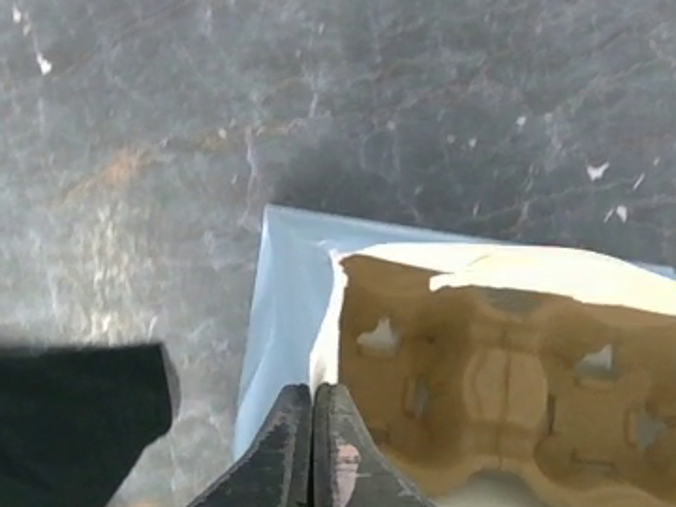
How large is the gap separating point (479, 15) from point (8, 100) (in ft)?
0.731

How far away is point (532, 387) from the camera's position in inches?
14.22

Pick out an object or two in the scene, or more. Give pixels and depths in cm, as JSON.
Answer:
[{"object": "brown cup carrier", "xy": [549, 395], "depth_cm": 36.7}]

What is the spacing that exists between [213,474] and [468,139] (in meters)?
0.209

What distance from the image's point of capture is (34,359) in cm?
37.3

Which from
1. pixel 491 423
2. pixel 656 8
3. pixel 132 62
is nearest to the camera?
pixel 491 423

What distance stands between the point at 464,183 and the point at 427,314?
68mm

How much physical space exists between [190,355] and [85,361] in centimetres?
5.0

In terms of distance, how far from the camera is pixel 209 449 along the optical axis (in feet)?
1.319

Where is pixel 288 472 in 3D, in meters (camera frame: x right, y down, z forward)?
(-0.006, 0.027, 0.100)

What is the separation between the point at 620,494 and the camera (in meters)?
0.335

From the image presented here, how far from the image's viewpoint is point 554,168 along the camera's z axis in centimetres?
40.5

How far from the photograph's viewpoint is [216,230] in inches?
15.35

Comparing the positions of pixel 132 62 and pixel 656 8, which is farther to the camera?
pixel 656 8

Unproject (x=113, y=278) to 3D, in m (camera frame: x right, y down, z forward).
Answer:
(-0.108, 0.012, 0.387)

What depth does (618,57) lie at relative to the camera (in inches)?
15.85

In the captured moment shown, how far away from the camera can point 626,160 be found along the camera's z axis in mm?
409

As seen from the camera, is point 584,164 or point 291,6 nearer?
point 291,6
